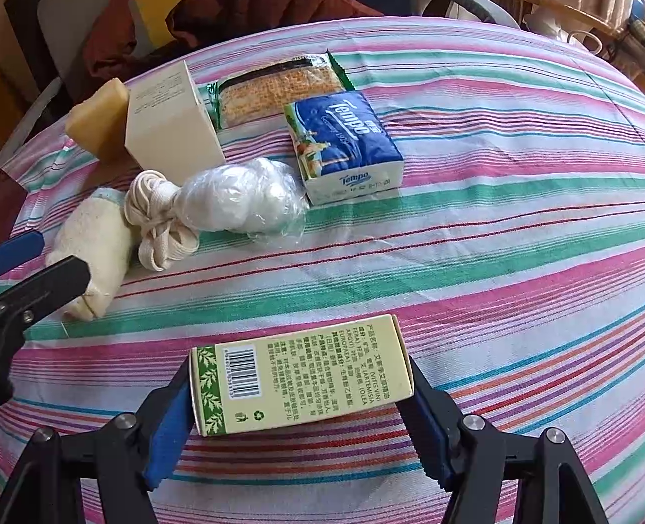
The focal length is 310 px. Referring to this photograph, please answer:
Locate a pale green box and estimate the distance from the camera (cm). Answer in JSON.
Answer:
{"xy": [301, 373], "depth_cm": 9.0}

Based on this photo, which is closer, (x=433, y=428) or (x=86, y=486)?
(x=433, y=428)

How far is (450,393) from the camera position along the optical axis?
0.375 ft

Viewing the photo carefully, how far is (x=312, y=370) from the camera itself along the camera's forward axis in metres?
0.09

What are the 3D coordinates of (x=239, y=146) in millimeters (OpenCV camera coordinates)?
(-57, -81, 200)

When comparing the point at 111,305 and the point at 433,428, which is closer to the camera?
the point at 433,428

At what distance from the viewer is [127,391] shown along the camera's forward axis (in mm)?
126

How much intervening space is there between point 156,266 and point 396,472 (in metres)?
0.15

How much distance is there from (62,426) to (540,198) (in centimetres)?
32.7

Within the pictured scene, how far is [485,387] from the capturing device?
4.45 inches

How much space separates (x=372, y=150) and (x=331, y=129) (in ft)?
0.09

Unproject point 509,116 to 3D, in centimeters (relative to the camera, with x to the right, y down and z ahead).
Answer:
(15.1, -11.7, 19.3)

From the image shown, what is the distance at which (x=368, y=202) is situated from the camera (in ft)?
0.55

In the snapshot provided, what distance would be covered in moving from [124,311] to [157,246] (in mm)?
48

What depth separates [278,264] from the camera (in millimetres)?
153

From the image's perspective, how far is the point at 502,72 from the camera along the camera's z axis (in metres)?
0.22

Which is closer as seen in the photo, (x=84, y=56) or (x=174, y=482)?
(x=174, y=482)

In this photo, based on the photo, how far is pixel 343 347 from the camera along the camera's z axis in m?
0.09
